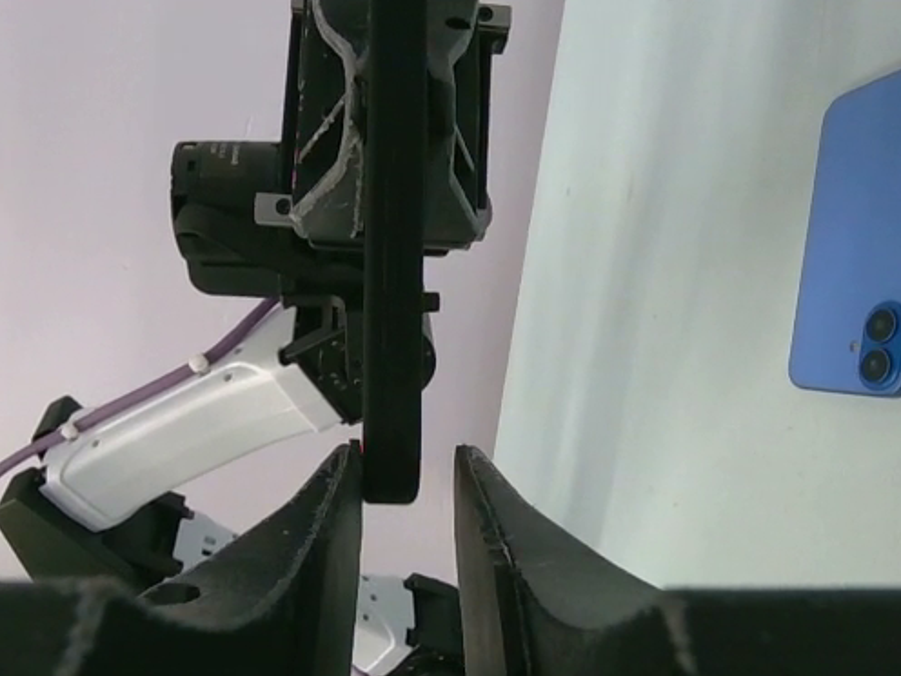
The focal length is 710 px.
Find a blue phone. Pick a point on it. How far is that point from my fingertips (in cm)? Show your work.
Where the fingertips would meet: pixel (409, 458), depth ≈ 14.9 cm
Blue phone: pixel (889, 131), depth ≈ 31.5 cm
Ahead = object depth − fingertip depth = 31.5 − 14.9 = 16.6 cm
Right of the fingertips ≈ 21.4 cm
Down from the fingertips ≈ -12.7 cm
Total distance = √(ahead² + right² + down²) = √(16.6² + 21.4² + (-12.7)²) = 29.9 cm
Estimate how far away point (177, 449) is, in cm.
40.2
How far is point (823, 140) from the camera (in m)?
0.355
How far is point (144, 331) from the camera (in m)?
0.806
